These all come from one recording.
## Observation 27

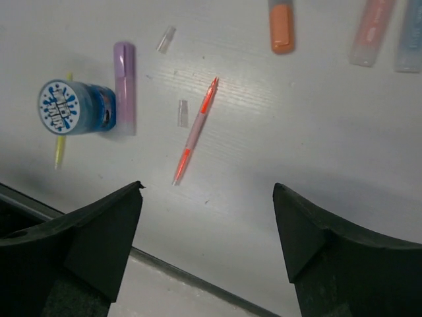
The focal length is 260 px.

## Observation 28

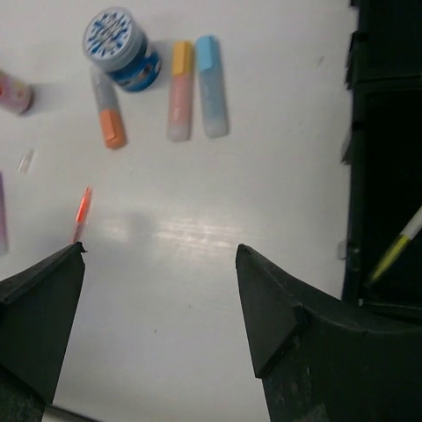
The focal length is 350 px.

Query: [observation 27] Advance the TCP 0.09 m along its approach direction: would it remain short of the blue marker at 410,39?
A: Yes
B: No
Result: A
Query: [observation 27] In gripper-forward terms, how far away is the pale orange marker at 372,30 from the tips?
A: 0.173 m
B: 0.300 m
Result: A
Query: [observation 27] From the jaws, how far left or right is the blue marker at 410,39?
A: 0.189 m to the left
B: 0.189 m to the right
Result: B
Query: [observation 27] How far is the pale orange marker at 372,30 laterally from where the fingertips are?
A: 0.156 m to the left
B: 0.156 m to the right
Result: B
